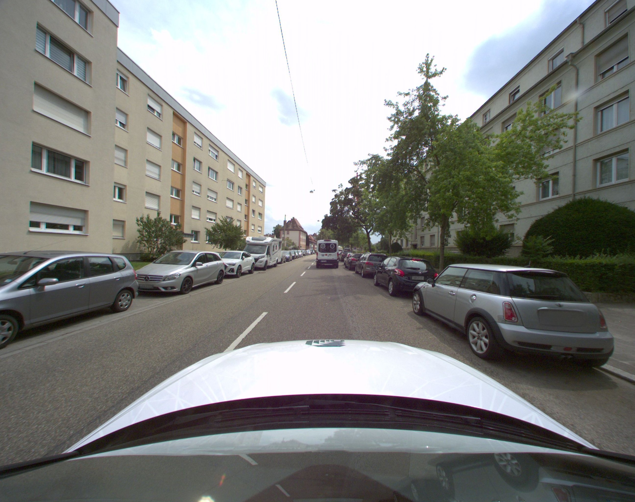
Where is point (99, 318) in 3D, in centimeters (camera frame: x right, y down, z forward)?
(-516, 158, 550)

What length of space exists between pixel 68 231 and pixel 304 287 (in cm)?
1333

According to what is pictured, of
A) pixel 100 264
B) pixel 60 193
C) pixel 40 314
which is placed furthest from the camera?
pixel 60 193

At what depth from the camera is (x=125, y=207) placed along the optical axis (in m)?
18.6

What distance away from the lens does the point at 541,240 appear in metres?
9.43

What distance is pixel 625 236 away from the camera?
855cm

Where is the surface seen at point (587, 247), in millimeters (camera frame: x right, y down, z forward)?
(9875, -89, 8846)

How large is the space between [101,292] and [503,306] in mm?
8003

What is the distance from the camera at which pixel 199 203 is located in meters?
28.3

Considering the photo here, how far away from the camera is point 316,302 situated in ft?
23.4

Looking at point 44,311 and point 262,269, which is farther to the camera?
point 262,269

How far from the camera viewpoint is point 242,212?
134 feet

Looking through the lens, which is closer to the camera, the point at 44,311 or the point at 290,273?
the point at 44,311

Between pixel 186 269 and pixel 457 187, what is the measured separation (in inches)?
470

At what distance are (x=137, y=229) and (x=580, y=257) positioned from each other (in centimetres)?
2687

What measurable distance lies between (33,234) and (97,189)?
3964 millimetres

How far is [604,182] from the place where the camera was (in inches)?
543

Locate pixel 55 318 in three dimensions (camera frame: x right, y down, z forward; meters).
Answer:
(-5.12, 1.29, 4.56)

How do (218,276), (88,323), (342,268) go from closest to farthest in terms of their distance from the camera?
(88,323), (218,276), (342,268)

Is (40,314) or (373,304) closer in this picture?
(40,314)

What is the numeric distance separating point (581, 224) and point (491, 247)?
7.16m

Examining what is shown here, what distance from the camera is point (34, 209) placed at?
36.8 feet

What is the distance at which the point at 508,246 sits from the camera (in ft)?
53.1
